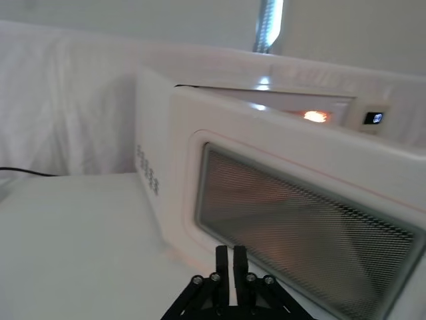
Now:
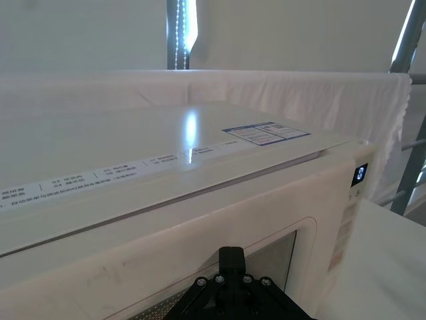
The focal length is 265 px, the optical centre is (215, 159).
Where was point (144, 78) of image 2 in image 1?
[243, 56]
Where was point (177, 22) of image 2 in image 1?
[264, 22]
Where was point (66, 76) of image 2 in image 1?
[201, 49]
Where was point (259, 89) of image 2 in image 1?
[320, 75]
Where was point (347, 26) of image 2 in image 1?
[414, 34]
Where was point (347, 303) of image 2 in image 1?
hidden
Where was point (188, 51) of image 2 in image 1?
[269, 44]
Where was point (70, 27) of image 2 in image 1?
[194, 21]
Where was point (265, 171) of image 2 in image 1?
[318, 95]
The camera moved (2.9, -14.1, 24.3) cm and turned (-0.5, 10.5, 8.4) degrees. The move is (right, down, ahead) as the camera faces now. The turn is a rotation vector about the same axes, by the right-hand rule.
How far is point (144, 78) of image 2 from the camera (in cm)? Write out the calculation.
In image 1: (243, 56)
Lens distortion: small
Corrected for the turn = (243, 56) rotated by (0.5, -10.5, -8.4) degrees = (179, 54)
Disparity in x = 179 - 144 = 35 px
Pixels from centre = 179 - 215 = -36 px
Depth = (focal length × move right - pixels from centre × move ahead) / disparity = (265 × 2.9 - (-36) × 24.3) / 35 = (768.5 - (-874.8)) / 35 = 1643.3 / 35 = 47.0 cm
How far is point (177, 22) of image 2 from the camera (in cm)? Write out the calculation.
In image 1: (264, 22)
Lens distortion: small
Corrected for the turn = (264, 22) rotated by (0.5, -10.5, -8.4) degrees = (195, 18)
Disparity in x = 195 - 177 = 18 px
Pixels from centre = 195 - 215 = -20 px
Depth = (focal length × move right - pixels from centre × move ahead) / disparity = (265 × 2.9 - (-20) × 24.3) / 18 = (768.5 - (-486)) / 18 = 1254.5 / 18 = 69.7 cm
